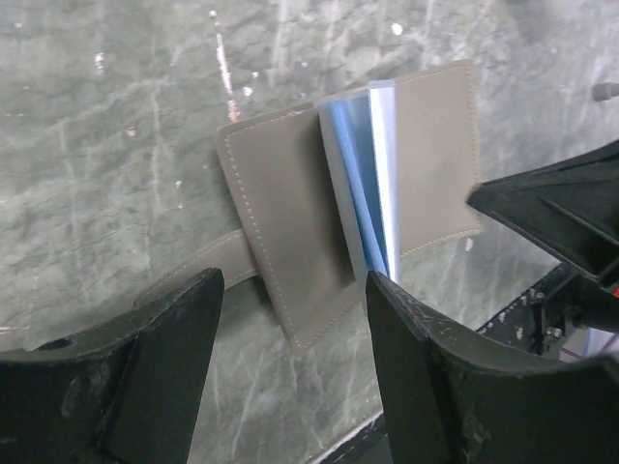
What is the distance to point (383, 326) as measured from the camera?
0.390 ft

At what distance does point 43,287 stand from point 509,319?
0.344m

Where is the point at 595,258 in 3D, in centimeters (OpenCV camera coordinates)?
(15.8, 1.3, 20.7)

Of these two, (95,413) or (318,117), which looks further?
(318,117)

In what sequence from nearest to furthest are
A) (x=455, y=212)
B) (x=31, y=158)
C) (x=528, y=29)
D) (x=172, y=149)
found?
(x=31, y=158), (x=172, y=149), (x=455, y=212), (x=528, y=29)

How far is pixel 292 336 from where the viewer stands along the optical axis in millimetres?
190

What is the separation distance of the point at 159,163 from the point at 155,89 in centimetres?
2.8

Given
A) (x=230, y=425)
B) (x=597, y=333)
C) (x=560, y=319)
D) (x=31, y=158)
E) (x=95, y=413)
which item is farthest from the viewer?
(x=597, y=333)

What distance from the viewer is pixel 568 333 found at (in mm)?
392

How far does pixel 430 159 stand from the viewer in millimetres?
216

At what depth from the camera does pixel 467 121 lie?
0.691ft

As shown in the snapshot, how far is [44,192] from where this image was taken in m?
0.126

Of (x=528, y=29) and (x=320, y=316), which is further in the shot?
(x=528, y=29)

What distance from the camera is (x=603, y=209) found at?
200 millimetres

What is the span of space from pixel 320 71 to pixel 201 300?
5.15 inches

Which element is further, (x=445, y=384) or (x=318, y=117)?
(x=318, y=117)

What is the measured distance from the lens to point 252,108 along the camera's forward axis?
0.170m

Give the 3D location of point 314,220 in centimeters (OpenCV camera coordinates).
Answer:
(0.3, -0.6, 17.9)

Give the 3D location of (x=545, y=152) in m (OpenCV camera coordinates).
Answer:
(0.223, -0.078, 0.354)

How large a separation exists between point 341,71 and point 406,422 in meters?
0.170

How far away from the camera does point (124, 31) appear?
0.448ft

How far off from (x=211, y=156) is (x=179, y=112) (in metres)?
0.021
